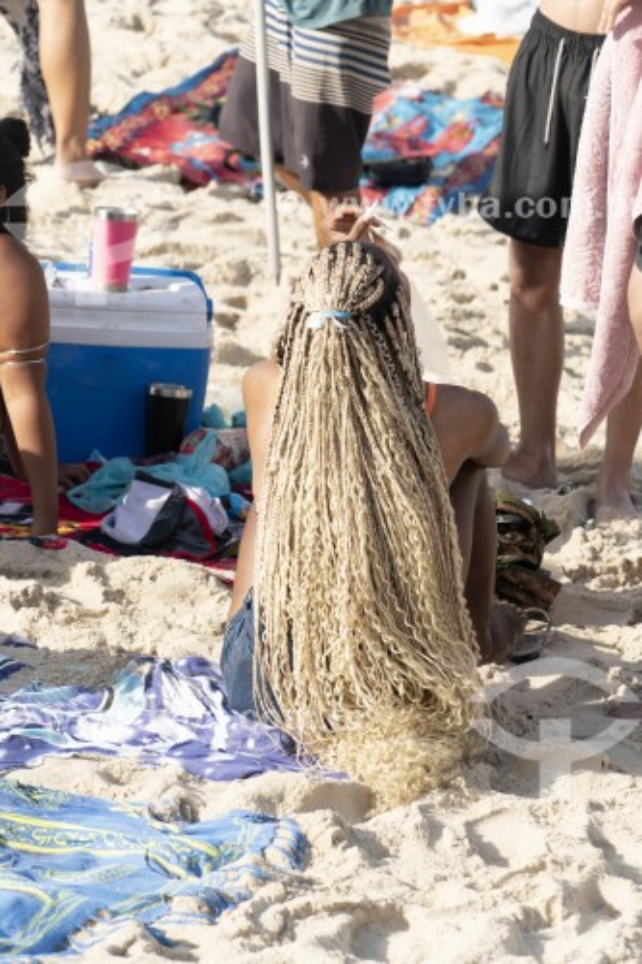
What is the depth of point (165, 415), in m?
8.00
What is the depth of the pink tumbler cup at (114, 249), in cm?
803.3
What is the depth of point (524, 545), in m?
6.83
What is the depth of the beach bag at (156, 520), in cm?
729.2
